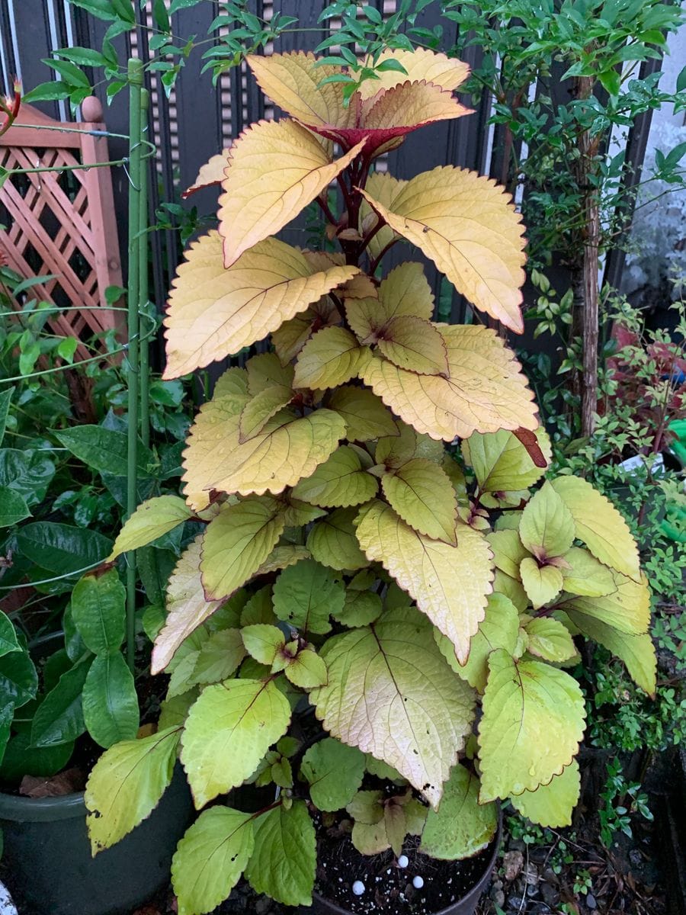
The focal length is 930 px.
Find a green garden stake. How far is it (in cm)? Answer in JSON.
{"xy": [131, 332], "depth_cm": 88.9}
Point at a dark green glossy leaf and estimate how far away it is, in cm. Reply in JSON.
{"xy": [62, 546], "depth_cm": 97.2}
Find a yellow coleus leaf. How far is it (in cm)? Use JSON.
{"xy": [396, 698], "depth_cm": 75.5}
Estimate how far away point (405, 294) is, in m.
0.778
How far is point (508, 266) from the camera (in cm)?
65.5
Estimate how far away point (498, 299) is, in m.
0.645
